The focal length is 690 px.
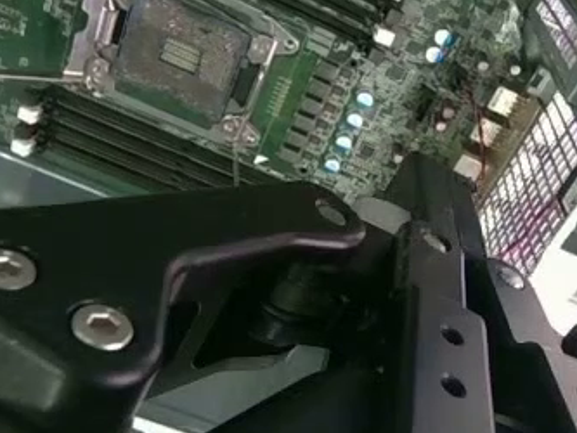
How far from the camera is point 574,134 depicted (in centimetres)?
25.0

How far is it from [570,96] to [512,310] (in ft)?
0.453

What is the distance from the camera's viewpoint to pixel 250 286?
108mm

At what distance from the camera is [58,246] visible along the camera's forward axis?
8.4 centimetres

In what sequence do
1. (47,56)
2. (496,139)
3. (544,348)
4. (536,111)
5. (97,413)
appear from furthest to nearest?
(47,56) → (496,139) → (536,111) → (544,348) → (97,413)

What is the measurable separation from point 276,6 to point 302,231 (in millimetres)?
250

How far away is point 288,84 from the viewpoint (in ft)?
1.163

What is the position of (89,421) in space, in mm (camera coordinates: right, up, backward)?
(-20, -21, -72)

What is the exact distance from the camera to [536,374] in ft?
0.315

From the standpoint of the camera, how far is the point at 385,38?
1.036 feet

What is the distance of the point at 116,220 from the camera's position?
0.093m

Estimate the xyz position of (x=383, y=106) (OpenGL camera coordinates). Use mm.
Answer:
(50, 57, -353)

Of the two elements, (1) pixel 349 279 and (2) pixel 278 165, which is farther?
(2) pixel 278 165

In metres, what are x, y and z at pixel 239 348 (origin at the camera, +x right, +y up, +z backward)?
(-0.007, -0.021, -0.110)

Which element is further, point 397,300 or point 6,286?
point 397,300

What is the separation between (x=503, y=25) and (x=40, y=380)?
11.89 inches

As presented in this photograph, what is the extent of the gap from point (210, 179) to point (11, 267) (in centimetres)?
31.2

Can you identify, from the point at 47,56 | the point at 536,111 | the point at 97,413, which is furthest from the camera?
the point at 47,56

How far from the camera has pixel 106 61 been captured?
35.8 cm

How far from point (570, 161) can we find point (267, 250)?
17.5 centimetres

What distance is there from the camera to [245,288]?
0.354 ft

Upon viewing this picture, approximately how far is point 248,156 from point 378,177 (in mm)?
72

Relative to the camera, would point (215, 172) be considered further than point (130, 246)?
Yes
